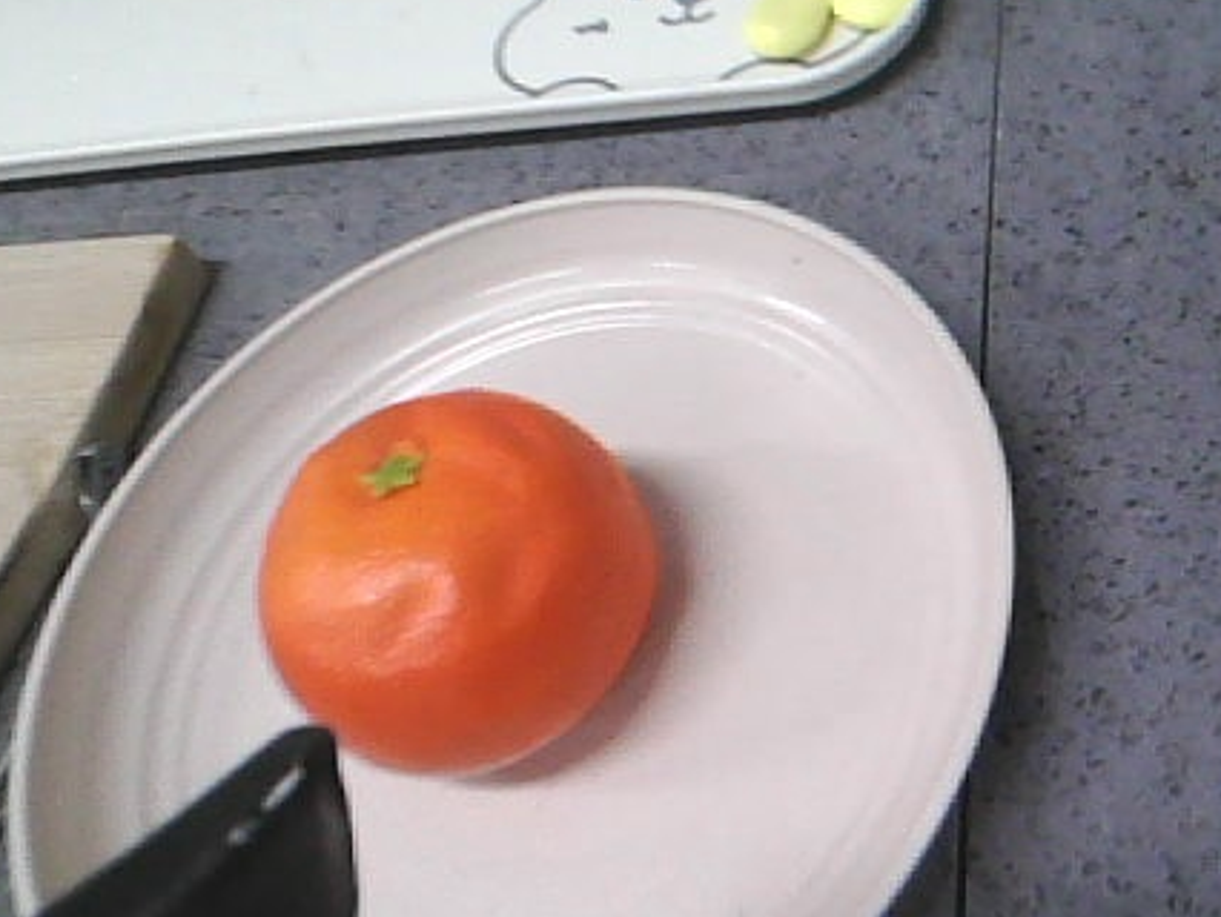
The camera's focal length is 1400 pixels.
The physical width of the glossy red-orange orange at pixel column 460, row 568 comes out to 7cm.
